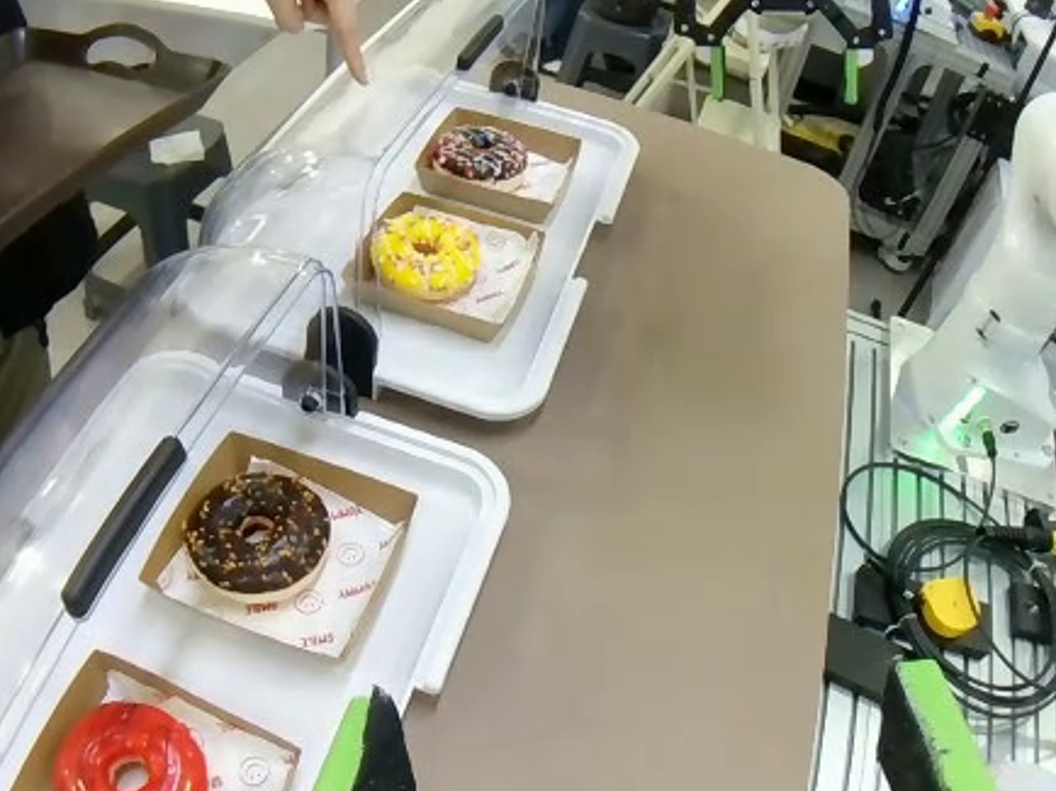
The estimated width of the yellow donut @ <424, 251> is 4 inches.
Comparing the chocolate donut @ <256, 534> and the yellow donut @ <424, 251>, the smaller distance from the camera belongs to the chocolate donut.
